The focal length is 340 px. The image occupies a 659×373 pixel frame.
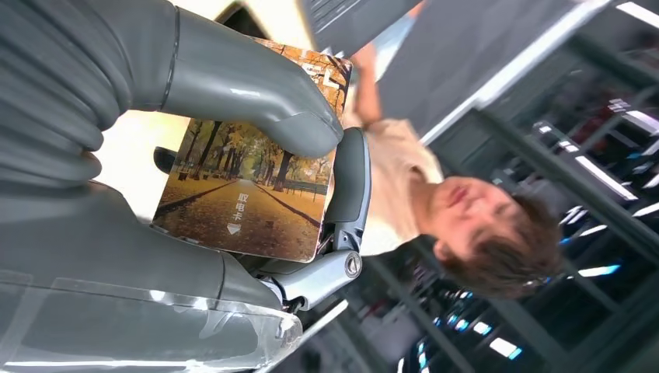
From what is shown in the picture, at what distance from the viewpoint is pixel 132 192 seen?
53.2 cm
